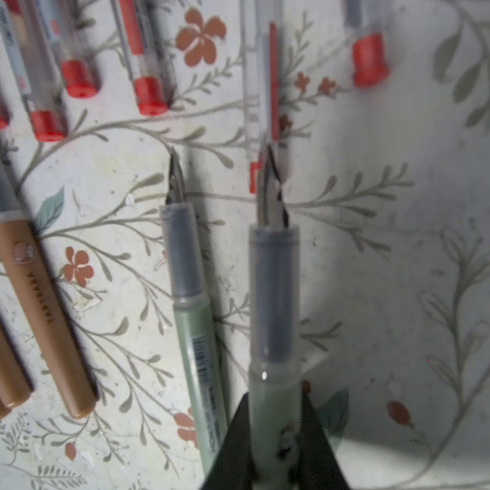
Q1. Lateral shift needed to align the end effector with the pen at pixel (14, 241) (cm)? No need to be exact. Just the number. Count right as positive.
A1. -10

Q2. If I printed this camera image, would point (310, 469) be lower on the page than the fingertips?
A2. yep

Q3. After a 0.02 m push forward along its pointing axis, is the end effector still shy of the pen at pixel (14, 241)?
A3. yep

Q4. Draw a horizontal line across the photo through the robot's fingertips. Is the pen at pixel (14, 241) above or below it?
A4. above

